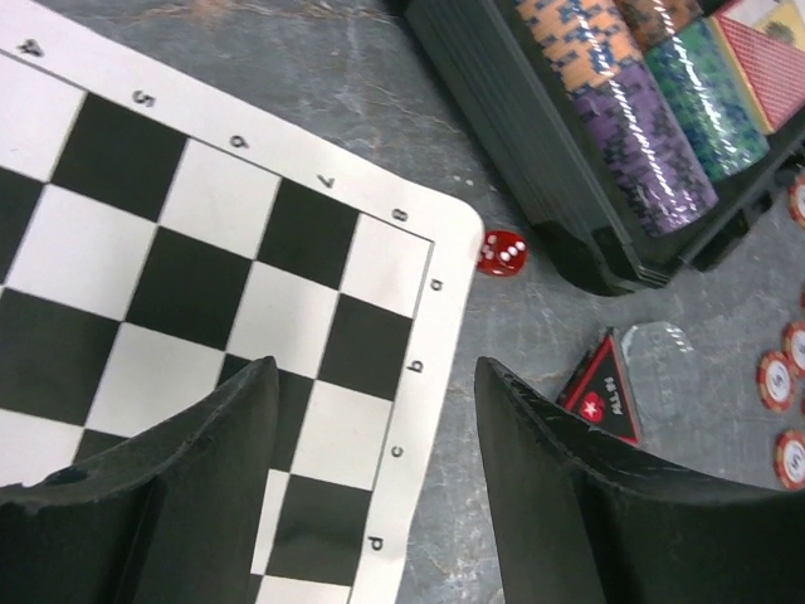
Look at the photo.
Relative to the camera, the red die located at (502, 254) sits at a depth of 24.6 centimeters.
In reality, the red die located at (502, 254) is 2.1 centimeters wide.
